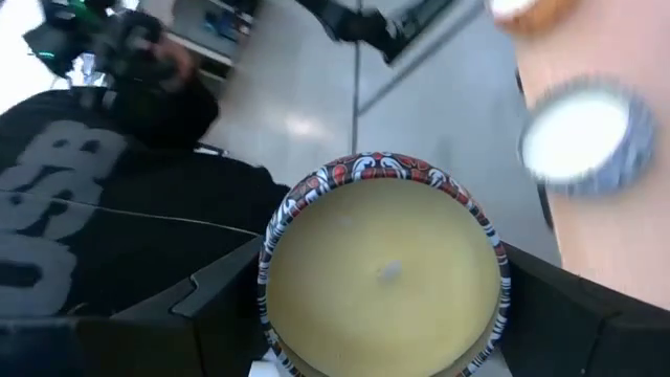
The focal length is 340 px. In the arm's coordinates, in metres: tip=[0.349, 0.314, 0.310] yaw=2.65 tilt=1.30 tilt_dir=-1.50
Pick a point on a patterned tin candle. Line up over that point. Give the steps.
Patterned tin candle: pixel (384, 271)
Where the gripper would land: (626, 308)
Offset right in the image ≈ 0.013 m (as if seen from straight overhead; perspective puts the point's pixel left of the landing spot)
Offset up in the image ≈ -0.014 m (as if seen from straight overhead; perspective puts the point's pixel above the landing spot)
Image right, in the arm's axes = (cos(yaw), sin(yaw)) = (cos(2.65), sin(2.65)) = (-0.882, 0.472)
Image up, in the arm's axes = (-sin(yaw), cos(yaw)) = (-0.472, -0.882)
Move = offset right × image right + offset up × image up = 0.013 × (-0.882, 0.472) + (-0.014) × (-0.472, -0.882) = (-0.005, 0.018) m
Goal = tip + move = (0.349, 0.314) + (-0.005, 0.018) = (0.344, 0.332) m
Length of the move = √((-0.005)² + 0.018²) = 0.019 m
Lined up before moving (within 0.02 m)? 0.019 < 0.02, so yes
